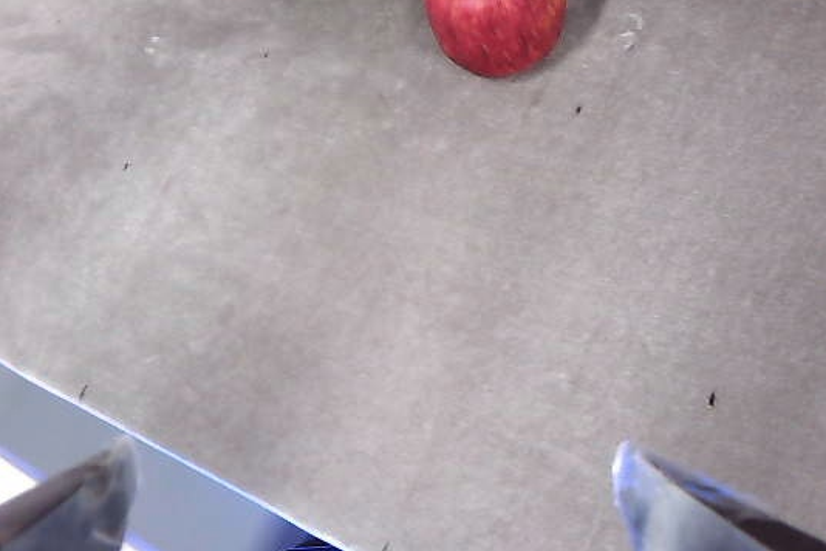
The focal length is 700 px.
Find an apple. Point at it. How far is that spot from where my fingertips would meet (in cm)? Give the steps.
Where the fingertips would meet: pixel (381, 461), depth ≈ 13.4 cm
Apple: pixel (494, 11), depth ≈ 34.0 cm
Forward = object depth − fingertip depth = 34.0 − 13.4 = 20.6 cm
Right of the fingertips ≈ 5.4 cm
Down from the fingertips ≈ -17.9 cm
Distance = √(forward² + right² + down²) = √(20.6² + 5.4² + (-17.9)²) = 27.8 cm
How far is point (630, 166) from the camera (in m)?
0.349
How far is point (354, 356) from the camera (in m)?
0.370
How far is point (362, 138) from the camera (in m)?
0.414
